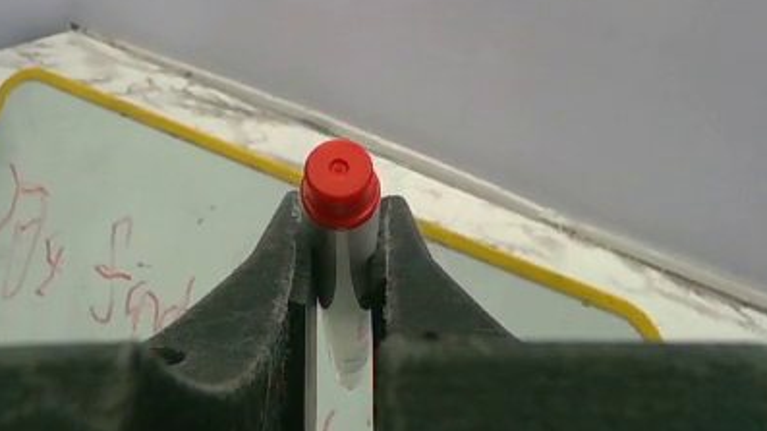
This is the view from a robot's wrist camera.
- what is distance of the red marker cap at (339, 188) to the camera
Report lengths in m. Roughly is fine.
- roughly 0.10 m
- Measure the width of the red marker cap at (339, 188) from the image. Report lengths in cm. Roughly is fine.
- roughly 1 cm
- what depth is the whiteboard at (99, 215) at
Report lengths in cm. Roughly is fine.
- roughly 32 cm
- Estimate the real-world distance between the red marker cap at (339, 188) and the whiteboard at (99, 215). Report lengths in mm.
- roughly 248 mm
